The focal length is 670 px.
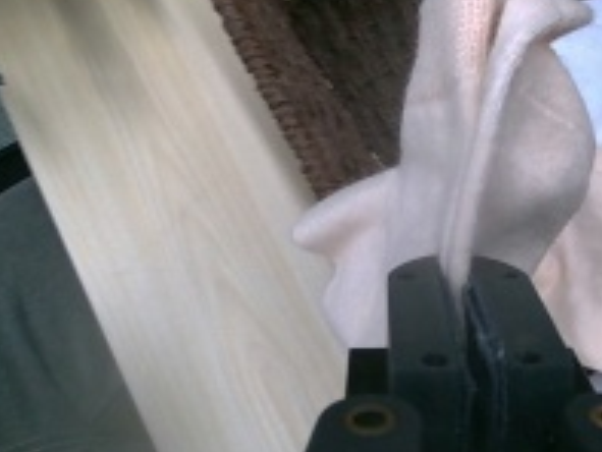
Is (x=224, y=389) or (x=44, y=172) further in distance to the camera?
(x=44, y=172)

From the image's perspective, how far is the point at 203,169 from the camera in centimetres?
36.9

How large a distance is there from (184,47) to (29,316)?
0.736 feet

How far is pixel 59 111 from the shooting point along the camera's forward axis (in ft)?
1.339

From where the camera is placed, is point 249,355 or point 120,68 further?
point 120,68

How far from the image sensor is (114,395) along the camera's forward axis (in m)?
0.489

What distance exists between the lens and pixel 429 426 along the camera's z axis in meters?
0.078

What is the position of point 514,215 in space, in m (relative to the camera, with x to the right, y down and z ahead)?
(0.041, -0.002, 0.123)

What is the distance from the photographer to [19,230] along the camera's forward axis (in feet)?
1.632

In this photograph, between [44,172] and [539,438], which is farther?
[44,172]

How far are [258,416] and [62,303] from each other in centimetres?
20.9

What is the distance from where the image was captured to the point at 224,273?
0.355m

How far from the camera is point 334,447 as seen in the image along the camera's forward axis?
0.214 ft

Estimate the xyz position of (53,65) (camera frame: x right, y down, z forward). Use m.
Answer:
(-0.141, -0.092, 0.414)

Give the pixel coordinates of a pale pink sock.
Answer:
[505, 99]

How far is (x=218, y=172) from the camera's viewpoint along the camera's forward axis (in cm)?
36.6

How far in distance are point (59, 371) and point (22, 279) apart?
68mm

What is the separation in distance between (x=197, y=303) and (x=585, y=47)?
23.0 cm
